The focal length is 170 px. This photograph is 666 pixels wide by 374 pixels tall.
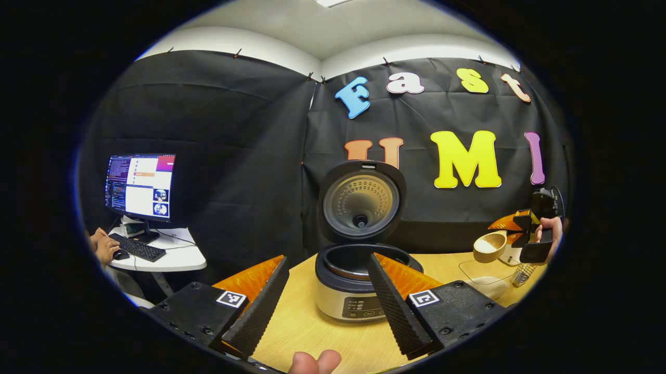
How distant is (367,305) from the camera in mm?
206

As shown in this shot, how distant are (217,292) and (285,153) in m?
0.94

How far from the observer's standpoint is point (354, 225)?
425 mm

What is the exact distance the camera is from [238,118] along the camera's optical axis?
0.70m

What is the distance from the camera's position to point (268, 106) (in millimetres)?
809

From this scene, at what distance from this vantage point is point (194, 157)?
1.876 feet

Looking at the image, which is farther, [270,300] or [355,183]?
[355,183]

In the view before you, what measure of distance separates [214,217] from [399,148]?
3.252 feet

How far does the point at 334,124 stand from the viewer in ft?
3.15

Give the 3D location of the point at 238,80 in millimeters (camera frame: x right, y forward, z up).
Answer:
(-531, 625, 699)

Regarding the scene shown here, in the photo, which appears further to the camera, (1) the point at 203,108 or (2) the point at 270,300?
(1) the point at 203,108

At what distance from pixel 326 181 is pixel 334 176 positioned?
21 mm

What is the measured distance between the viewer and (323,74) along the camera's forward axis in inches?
41.38

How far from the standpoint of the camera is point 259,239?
2.676 feet

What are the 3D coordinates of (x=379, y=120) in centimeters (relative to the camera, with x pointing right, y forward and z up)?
(25.8, 80.1, 42.2)

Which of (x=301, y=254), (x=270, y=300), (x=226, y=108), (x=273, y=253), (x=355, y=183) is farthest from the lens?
(x=301, y=254)

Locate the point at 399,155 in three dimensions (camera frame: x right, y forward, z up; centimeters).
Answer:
(32.6, 73.1, 18.3)

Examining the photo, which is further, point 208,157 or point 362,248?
point 208,157

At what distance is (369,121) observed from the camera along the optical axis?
83.4cm

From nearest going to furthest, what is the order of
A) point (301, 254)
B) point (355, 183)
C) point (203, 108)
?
point (355, 183)
point (203, 108)
point (301, 254)

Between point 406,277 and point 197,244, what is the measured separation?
2.999 ft

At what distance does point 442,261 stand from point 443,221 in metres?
0.20

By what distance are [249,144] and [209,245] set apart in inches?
25.36
